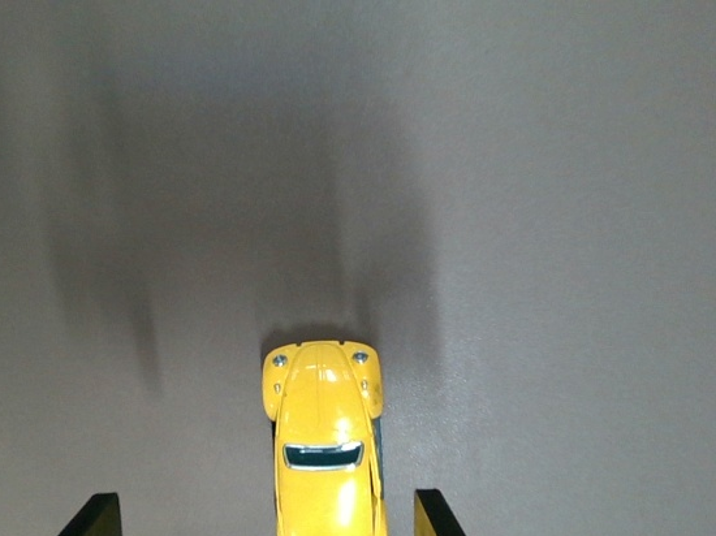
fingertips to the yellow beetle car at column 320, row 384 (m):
0.02 right / 0.03 up / 0.02 forward
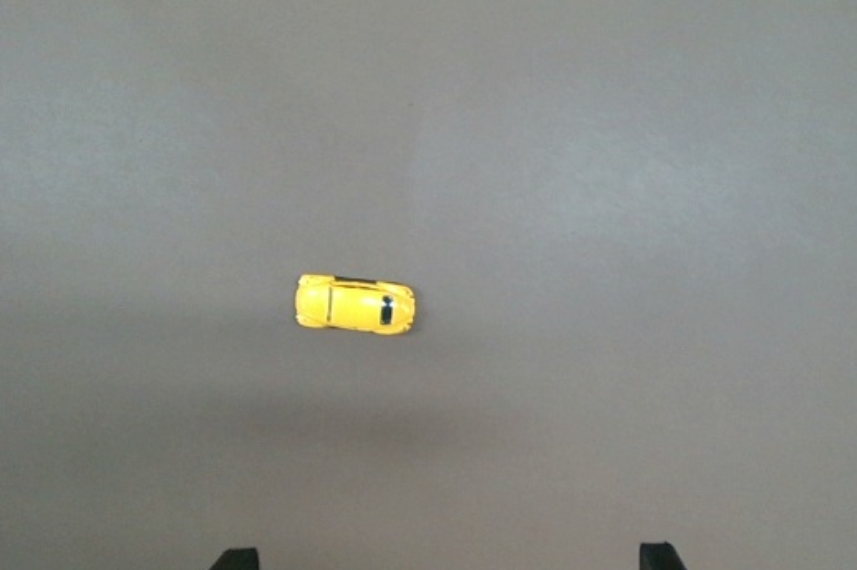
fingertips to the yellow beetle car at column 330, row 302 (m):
0.13 left / 0.03 up / 0.39 forward
